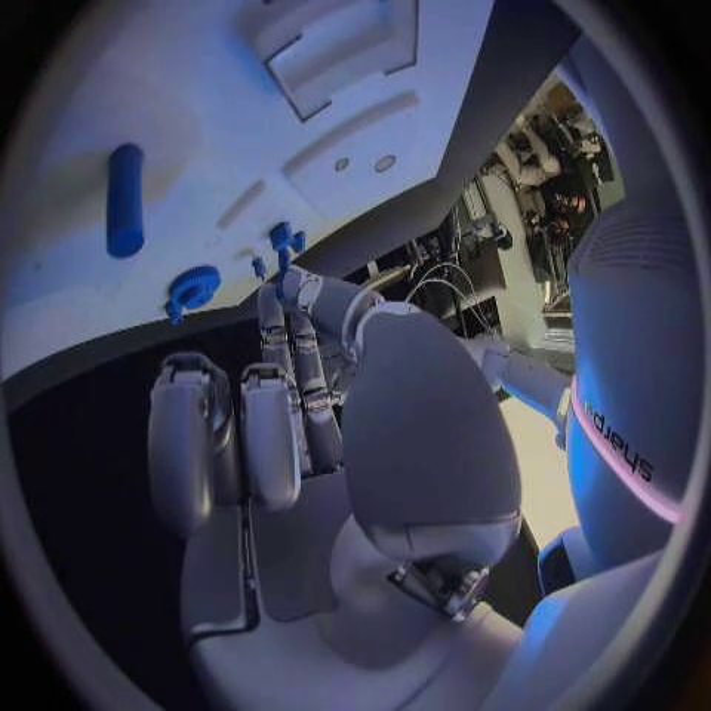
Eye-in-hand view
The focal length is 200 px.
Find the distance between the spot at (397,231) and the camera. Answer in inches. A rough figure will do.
17 inches
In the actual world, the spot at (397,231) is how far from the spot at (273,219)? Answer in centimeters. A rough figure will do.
36 centimeters
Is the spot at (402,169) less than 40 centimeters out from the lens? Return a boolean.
True
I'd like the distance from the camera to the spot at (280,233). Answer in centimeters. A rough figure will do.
18 centimeters
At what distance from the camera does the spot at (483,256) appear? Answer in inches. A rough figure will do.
51 inches
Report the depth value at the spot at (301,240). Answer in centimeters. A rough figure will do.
21 centimeters
